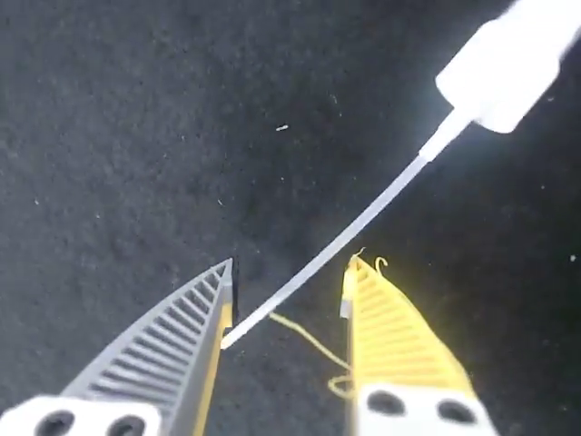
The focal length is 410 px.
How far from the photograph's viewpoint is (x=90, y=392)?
0.078m

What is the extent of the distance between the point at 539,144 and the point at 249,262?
0.093m

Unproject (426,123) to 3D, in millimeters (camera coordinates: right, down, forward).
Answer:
(42, -25, 120)

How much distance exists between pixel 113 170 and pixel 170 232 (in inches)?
1.17

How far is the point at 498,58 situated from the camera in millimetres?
102

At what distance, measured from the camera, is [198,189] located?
0.138 meters

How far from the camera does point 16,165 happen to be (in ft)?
0.500

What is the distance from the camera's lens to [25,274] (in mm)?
158

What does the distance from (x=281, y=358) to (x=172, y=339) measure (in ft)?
0.187

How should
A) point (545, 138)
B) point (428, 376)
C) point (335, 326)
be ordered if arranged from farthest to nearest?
1. point (335, 326)
2. point (545, 138)
3. point (428, 376)

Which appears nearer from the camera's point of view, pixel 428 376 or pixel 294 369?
pixel 428 376

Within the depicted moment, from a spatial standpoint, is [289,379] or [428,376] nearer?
[428,376]

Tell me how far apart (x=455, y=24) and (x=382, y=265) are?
72 millimetres

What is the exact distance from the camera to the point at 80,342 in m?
0.157

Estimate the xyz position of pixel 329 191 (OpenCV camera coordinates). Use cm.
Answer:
(1.5, -0.6, 12.9)

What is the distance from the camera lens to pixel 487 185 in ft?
0.391

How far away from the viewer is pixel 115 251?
0.148 metres

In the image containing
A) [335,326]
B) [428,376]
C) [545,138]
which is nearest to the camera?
[428,376]

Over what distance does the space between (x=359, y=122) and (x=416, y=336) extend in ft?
0.207

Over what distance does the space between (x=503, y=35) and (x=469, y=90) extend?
1.4 cm

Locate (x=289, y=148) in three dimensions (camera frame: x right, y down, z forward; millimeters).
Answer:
(3, -20, 130)

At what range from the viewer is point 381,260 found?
0.129 metres
